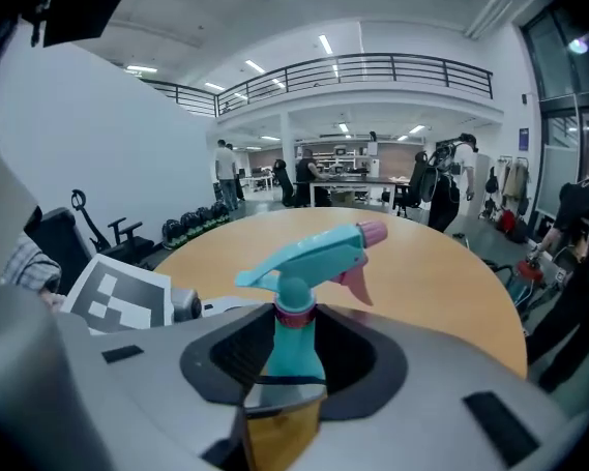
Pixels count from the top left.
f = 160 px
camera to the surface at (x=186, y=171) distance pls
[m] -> 2.36m
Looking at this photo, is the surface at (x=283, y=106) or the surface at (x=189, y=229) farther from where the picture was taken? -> the surface at (x=283, y=106)
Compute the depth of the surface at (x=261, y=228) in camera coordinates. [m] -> 0.64m
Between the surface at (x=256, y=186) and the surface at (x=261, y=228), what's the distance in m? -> 4.72m
